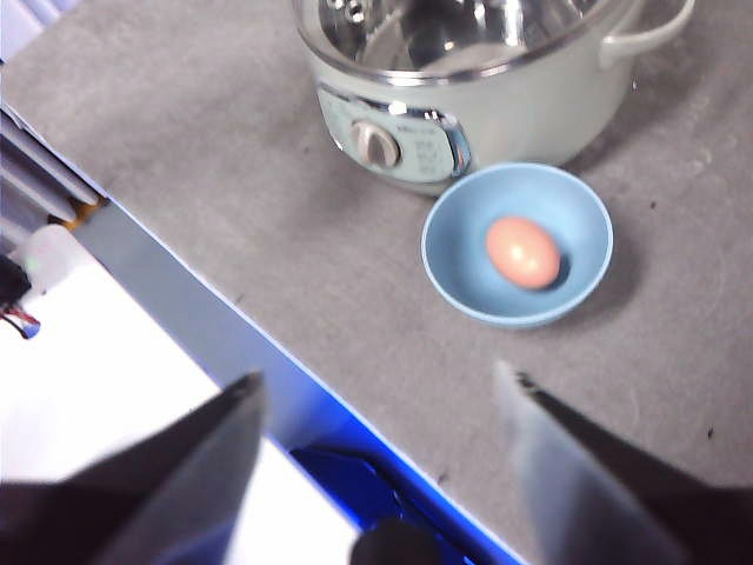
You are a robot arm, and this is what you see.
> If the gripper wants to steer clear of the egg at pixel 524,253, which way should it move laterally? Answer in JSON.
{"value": "left"}
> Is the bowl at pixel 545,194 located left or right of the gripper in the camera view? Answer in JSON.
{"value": "right"}
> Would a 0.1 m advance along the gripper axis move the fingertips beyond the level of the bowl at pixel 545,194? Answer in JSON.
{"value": false}
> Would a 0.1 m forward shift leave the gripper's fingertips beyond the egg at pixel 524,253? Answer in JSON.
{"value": false}
